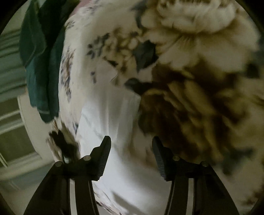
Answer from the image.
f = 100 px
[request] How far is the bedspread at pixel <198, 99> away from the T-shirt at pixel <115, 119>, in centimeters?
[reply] About 13 centimeters
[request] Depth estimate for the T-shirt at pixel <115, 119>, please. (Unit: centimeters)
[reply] About 17 centimeters
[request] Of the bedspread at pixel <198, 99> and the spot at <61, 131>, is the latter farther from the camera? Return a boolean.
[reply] True
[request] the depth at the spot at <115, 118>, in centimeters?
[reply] About 18 centimeters
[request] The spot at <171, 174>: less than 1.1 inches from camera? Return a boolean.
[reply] False
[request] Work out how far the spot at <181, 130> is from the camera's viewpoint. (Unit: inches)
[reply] About 4 inches
